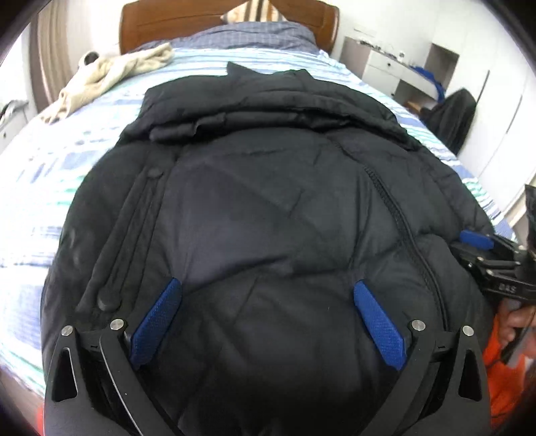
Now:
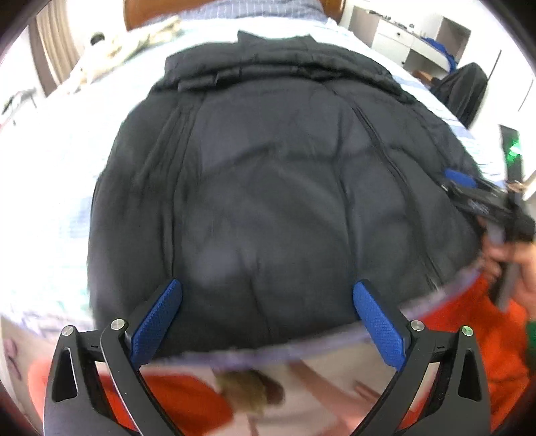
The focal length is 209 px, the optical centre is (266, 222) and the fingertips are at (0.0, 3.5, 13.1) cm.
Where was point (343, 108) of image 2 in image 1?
[359, 176]
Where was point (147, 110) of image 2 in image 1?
[109, 172]
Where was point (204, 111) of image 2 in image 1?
[177, 178]
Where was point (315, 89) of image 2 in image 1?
[320, 146]
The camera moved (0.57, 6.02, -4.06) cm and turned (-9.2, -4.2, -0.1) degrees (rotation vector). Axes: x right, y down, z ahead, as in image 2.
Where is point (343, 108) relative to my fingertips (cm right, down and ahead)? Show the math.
In image 1: (359, 176)
Lens distortion: too large to triangulate
Depth by eye ≈ 17.6 cm
Right of the camera ≈ 7.7 cm
Down from the camera ≈ -11.3 cm
From the fingertips = (right, down, depth) − fingertips = (7.7, -11.3, 17.6) − (0.0, 3.5, 13.1) = (7.7, -14.8, 4.5) cm
Is that point where the fingertips would close? no
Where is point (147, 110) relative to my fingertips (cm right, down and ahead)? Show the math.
In image 1: (109, 172)
Lens distortion: too large to triangulate
Depth by eye ≈ 18.6 cm
Right of the camera ≈ -13.7 cm
Down from the camera ≈ -12.8 cm
From the fingertips = (right, down, depth) − fingertips = (-13.7, -12.8, 18.6) − (0.0, 3.5, 13.1) = (-13.7, -16.3, 5.5) cm
Is that point where the fingertips would close? no
